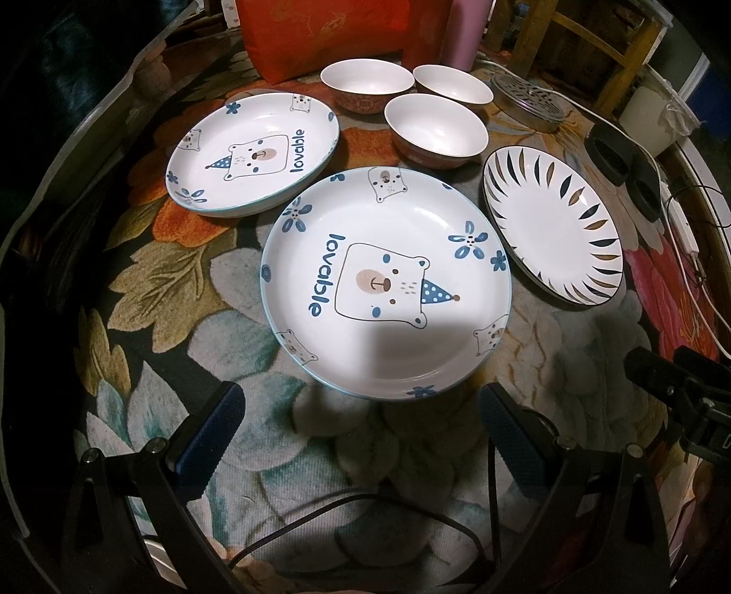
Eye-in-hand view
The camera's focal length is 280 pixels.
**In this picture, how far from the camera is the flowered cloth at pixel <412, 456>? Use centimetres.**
19.1 centimetres

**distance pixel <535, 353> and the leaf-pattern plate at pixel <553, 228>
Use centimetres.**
14.7 centimetres

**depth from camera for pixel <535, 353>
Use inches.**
8.6 inches

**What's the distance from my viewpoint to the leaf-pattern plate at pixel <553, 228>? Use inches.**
10.1 inches

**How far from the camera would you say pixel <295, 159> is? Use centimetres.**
25.8 centimetres

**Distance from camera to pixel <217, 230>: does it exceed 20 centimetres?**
Yep

